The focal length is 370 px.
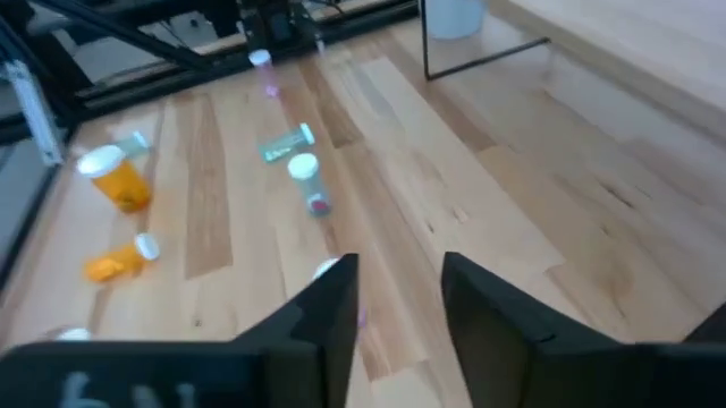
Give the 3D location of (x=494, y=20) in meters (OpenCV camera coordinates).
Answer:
(0.206, -0.302, 0.591)

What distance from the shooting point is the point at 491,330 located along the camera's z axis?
0.072 m

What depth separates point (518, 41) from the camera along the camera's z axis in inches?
21.00

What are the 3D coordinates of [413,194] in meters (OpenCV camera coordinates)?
(0.046, -0.012, 0.367)

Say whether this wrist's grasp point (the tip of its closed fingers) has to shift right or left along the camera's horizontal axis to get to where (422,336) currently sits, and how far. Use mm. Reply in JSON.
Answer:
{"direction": "right", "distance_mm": 30}

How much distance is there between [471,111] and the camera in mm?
441

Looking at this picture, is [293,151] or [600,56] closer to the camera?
[600,56]

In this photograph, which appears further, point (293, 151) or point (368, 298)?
point (293, 151)

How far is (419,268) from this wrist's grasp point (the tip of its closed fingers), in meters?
0.205

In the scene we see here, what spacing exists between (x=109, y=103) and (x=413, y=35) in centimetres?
51.3

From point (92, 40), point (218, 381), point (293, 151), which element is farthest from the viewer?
point (92, 40)

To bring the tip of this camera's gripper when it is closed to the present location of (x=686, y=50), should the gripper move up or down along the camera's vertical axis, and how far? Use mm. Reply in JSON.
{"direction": "up", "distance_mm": 105}

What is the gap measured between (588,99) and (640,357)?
18.37 inches

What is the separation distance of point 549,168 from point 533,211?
6.0 centimetres

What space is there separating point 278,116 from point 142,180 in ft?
0.619

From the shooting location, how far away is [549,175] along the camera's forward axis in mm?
354

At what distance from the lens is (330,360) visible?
64mm

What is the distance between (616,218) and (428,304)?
17.9 cm

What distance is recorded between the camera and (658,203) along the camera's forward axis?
1.021 feet

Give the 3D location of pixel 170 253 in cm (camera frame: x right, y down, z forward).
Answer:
(-19.9, 4.8, 36.8)

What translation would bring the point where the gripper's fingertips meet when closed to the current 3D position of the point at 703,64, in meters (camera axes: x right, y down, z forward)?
(0.166, -0.093, 0.081)

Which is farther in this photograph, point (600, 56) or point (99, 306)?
point (99, 306)

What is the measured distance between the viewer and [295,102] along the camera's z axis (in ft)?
1.718

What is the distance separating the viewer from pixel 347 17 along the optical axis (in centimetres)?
66.7

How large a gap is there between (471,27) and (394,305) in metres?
0.467

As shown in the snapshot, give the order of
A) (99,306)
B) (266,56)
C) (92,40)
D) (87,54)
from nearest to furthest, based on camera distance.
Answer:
(99,306) < (266,56) < (87,54) < (92,40)

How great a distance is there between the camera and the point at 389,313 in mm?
286
